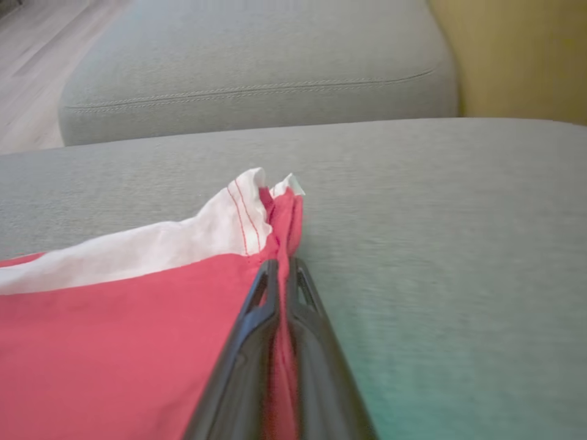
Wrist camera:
What's the 3D distance pixel column 378, row 401 to pixel column 580, row 299? Say it as you would aloud.
twelve centimetres
is the camera less than 50 centimetres away from pixel column 337, row 208
yep
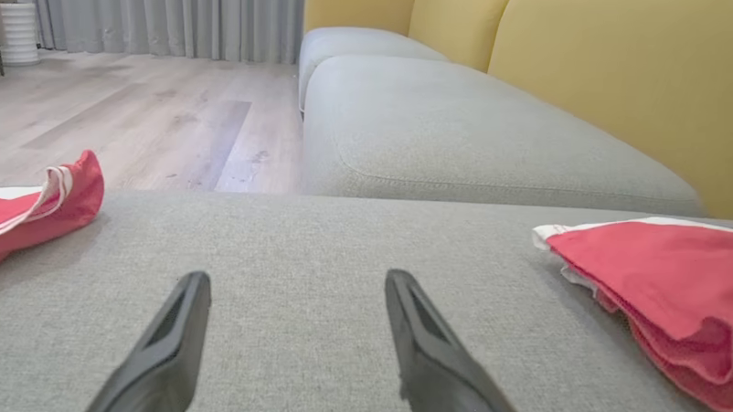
What's the 3D distance pixel column 304, row 68 to the garment located at column 706, row 312? Say it as you would aloud.
one hundred seventy-two centimetres
is the camera less than 40 centimetres away from the garment located at column 706, row 312
yep
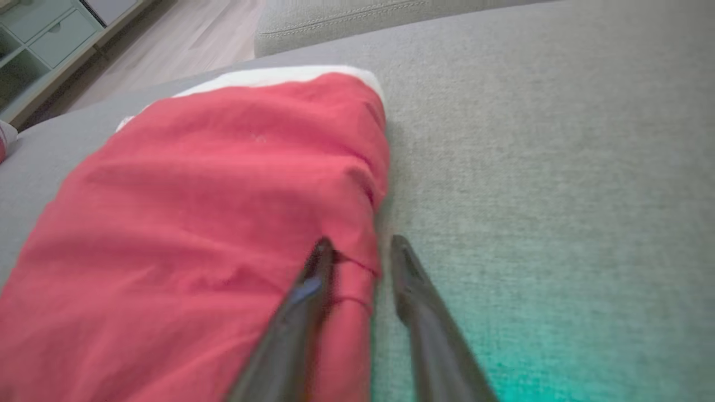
What's the 3D distance pixel column 637, row 17 to pixel column 454, row 92? Say it as you would aloud.
twelve centimetres
is the camera less than 10 centimetres away from pixel column 637, row 17
nope
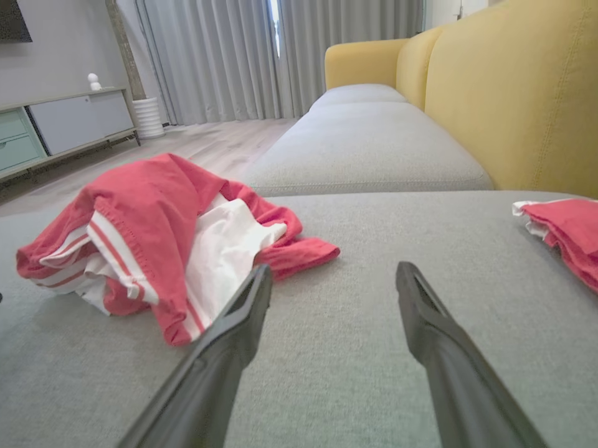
What's the 3D distance the garment located at column 155, row 230 to the yellow backrest located at column 554, row 94? Say it as you would aloud.
sixty-one centimetres
is the camera less than 100 centimetres away from pixel column 312, row 206
yep
